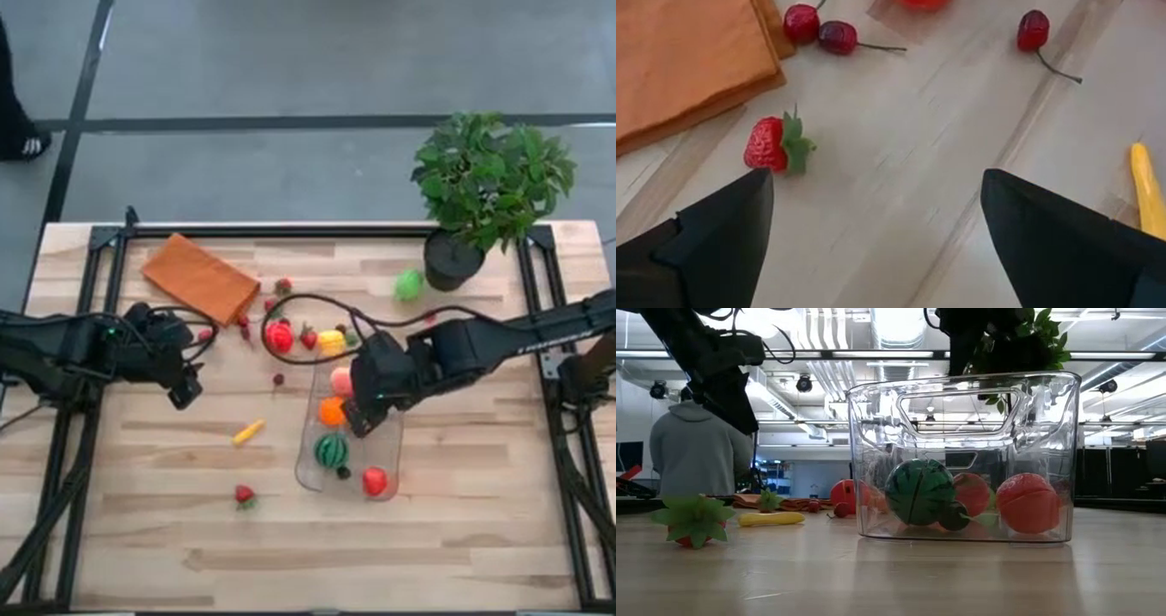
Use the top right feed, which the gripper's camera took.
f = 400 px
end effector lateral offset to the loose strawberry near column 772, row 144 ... 48 millimetres to the left.
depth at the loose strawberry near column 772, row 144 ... 216 millimetres.
